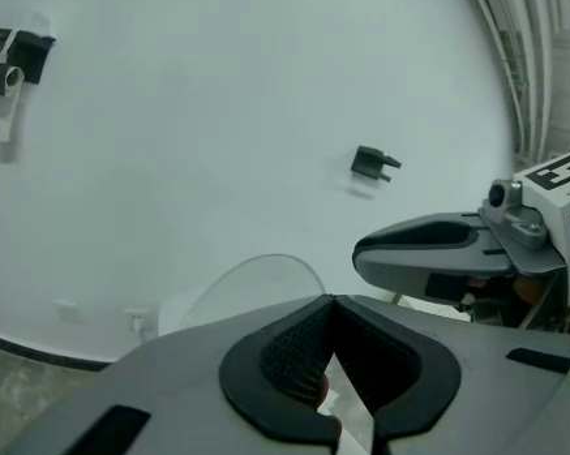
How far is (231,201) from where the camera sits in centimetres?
56.3

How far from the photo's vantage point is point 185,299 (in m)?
0.450

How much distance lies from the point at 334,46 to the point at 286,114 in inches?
10.90

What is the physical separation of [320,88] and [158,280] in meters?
0.762

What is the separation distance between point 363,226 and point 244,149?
0.590 meters

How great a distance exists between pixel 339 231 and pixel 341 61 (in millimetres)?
623

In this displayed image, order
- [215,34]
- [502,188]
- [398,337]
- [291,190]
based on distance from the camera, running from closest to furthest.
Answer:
[398,337] → [502,188] → [215,34] → [291,190]

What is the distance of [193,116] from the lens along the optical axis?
0.427 metres

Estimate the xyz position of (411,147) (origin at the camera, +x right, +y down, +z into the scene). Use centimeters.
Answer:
(57.7, -36.4, 73.9)

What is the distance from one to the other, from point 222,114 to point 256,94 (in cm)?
10.2

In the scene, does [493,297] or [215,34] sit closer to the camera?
[493,297]

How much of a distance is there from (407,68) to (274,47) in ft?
1.904

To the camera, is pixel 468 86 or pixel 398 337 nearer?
pixel 398 337

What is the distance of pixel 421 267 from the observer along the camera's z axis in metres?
0.090

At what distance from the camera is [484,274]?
68 mm

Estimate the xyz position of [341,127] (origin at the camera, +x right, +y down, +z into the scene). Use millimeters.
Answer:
(177, -332, 578)

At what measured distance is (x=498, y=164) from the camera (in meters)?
1.412

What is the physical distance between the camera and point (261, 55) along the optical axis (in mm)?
403

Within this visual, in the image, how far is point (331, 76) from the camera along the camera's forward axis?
0.487m

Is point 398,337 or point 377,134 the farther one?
point 377,134

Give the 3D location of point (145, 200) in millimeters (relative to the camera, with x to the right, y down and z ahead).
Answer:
(-360, -60, 472)

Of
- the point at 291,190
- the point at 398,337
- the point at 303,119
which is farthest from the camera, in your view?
the point at 291,190

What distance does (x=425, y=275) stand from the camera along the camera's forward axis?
90 mm
